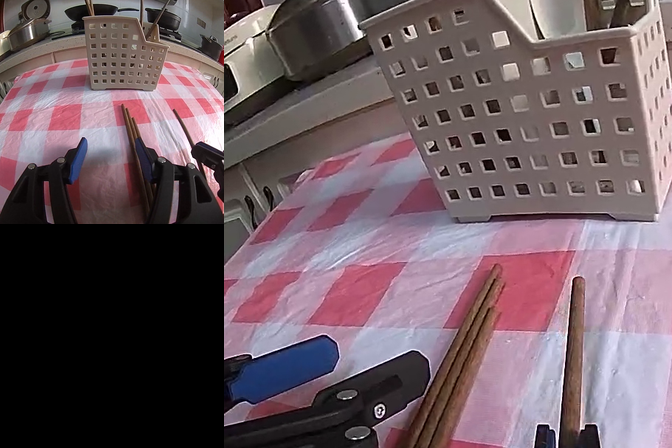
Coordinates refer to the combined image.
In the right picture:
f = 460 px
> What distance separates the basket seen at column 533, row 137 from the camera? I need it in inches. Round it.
That's 10 in.
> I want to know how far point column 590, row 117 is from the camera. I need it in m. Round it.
Roughly 0.21 m from the viewpoint.
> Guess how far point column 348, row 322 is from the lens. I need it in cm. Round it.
It's roughly 27 cm from the lens.
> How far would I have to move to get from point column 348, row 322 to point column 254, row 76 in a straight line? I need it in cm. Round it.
roughly 87 cm
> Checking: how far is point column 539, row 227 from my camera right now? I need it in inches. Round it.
Estimated at 11 in.
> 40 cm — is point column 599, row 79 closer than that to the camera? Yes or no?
yes
